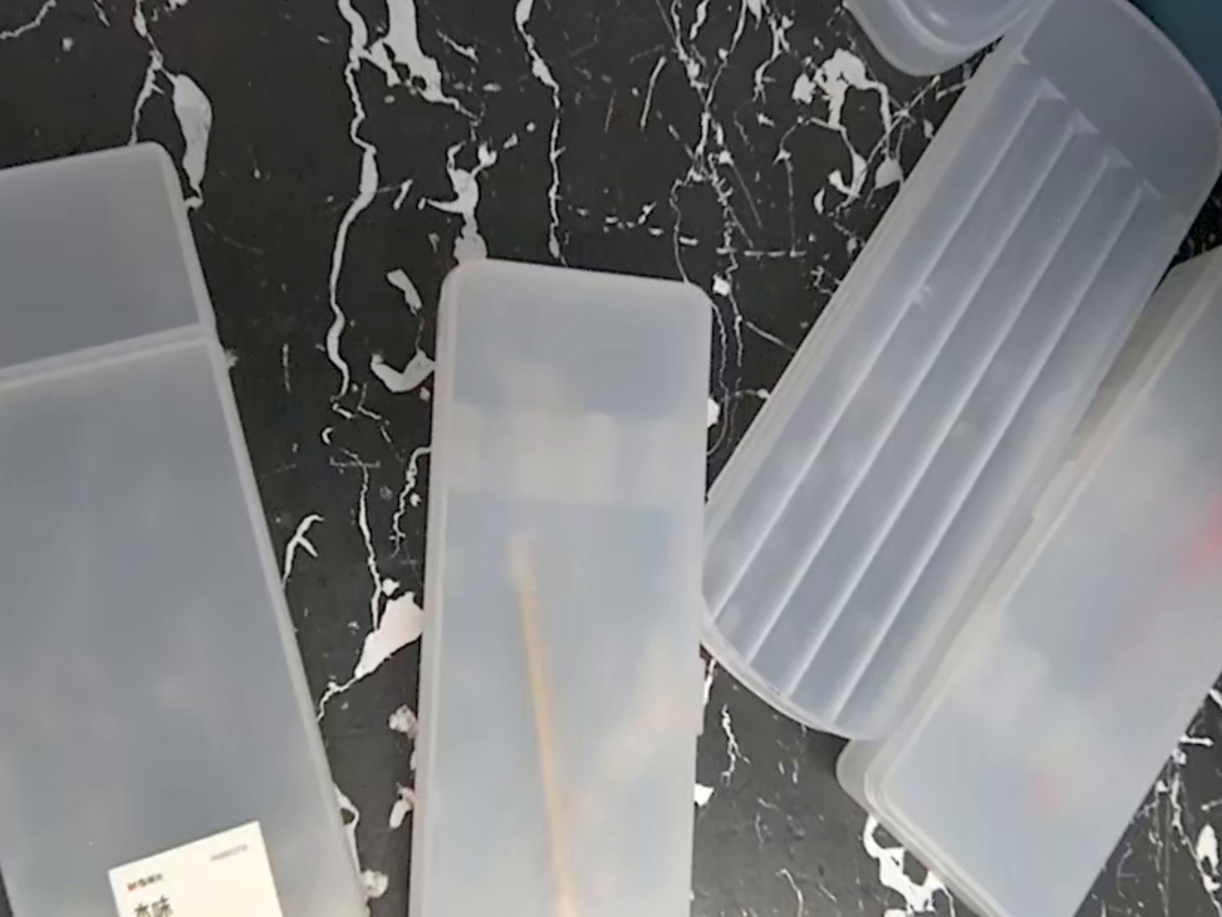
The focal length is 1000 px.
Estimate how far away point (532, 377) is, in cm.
24.2
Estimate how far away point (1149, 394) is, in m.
0.29
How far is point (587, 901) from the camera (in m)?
0.24
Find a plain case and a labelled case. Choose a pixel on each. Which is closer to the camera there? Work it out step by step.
Plain case: at (564, 700), depth ≈ 24.8 cm
Labelled case: at (121, 652), depth ≈ 21.9 cm
Depths: 21.9 < 24.8
Closer: labelled case
